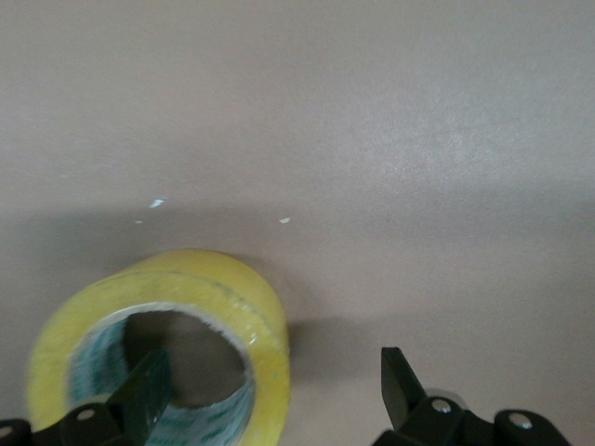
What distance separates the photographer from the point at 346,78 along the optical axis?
181 millimetres

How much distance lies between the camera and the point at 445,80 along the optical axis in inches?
7.18

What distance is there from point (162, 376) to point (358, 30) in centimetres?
18.2

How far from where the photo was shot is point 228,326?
0.142 metres

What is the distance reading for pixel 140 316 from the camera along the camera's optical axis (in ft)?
0.636

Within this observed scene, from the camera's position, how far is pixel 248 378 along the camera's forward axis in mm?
151

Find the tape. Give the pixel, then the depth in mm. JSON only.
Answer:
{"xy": [252, 307], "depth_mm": 145}

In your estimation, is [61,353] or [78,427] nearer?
[78,427]

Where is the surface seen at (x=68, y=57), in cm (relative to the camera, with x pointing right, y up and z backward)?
(-11.5, 8.3, -17.7)

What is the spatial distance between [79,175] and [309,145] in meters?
0.118

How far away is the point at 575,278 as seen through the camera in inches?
7.65

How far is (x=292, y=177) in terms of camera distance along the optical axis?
0.185 metres

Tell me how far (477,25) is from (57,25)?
0.209m

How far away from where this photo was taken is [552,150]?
188mm

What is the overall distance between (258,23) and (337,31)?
39 millimetres

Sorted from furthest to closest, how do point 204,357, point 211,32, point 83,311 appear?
point 204,357, point 211,32, point 83,311

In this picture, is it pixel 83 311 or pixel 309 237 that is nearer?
pixel 83 311

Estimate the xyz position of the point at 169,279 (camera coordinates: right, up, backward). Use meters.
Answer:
(-0.052, -0.022, -0.142)
